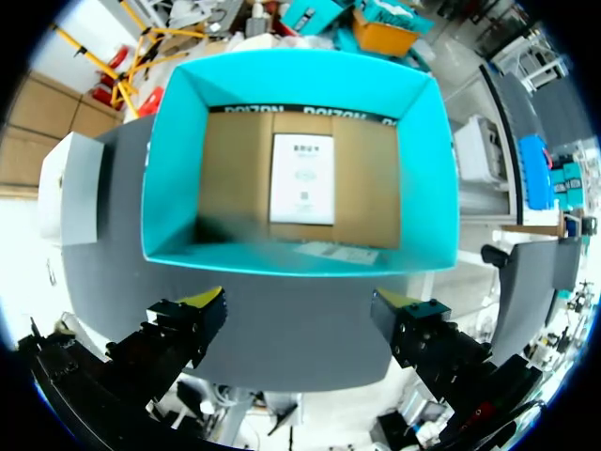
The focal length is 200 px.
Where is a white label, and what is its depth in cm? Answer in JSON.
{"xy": [302, 179], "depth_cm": 34.7}
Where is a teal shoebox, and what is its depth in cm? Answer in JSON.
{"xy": [300, 256], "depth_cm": 24.8}
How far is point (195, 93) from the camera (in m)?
0.27
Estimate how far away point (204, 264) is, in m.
0.20
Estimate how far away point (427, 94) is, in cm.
22.2
